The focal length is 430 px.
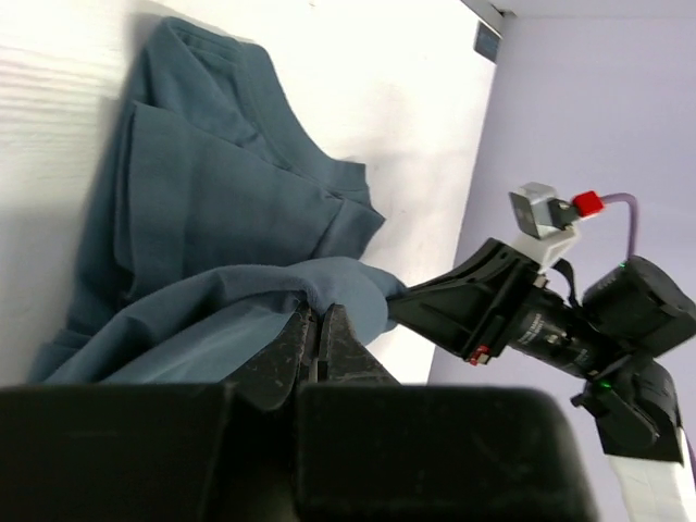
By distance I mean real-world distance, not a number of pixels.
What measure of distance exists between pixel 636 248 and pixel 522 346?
0.400 meters

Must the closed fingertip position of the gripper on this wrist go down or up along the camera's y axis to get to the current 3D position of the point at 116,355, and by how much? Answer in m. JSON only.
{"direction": "down", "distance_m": 0.026}

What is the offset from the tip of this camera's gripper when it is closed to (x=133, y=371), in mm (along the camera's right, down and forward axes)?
(-89, 32, 43)

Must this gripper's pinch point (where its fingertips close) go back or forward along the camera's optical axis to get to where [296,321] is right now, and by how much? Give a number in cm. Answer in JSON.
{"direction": "back", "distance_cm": 2.7}

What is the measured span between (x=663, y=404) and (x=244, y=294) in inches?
14.33

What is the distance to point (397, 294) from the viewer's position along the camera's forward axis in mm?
368

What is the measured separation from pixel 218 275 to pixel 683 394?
748 mm

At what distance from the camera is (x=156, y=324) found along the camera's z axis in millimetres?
199

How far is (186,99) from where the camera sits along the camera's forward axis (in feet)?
0.735

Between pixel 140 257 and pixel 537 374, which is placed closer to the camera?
pixel 140 257

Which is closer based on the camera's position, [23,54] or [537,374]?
[23,54]

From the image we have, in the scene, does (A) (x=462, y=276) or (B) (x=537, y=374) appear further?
(B) (x=537, y=374)

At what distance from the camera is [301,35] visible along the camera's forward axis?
282mm

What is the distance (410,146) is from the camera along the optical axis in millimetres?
468

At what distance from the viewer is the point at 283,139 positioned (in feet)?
0.959

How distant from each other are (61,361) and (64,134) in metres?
0.107

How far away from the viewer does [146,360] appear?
0.640 ft

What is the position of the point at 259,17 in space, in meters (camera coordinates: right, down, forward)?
(-0.047, -0.146, 0.249)

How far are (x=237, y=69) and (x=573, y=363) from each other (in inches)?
14.08

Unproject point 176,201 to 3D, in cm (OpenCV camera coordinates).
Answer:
(-8.9, -3.5, 23.3)

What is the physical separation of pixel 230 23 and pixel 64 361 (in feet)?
0.646

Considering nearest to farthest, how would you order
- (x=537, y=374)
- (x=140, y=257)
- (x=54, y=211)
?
(x=54, y=211), (x=140, y=257), (x=537, y=374)

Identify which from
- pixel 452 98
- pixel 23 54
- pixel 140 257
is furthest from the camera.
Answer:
pixel 452 98

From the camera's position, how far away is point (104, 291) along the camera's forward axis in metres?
0.218

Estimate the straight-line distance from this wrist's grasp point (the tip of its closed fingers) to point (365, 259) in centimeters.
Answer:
31.1

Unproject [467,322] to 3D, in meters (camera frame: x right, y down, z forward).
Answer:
(0.109, 0.049, 0.366)

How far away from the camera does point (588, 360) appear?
37.1cm
